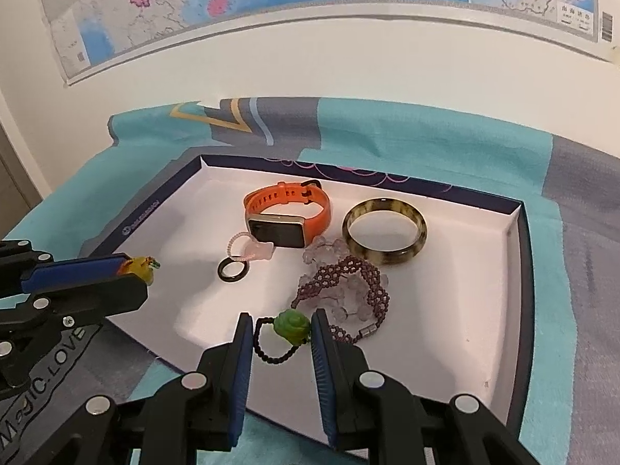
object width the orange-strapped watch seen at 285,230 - 6.1 cm
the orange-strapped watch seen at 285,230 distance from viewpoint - 21.8 cm
